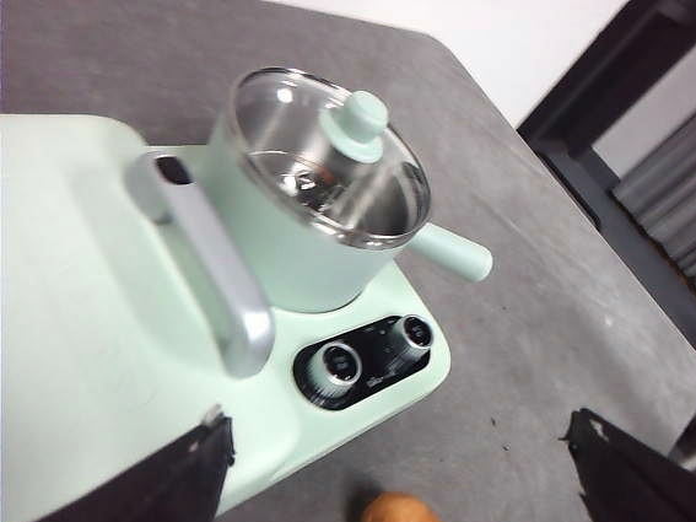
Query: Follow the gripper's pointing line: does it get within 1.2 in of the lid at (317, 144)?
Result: no
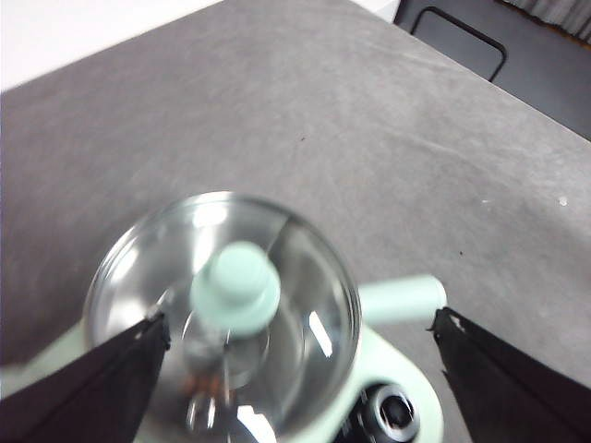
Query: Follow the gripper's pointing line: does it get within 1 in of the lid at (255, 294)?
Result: no
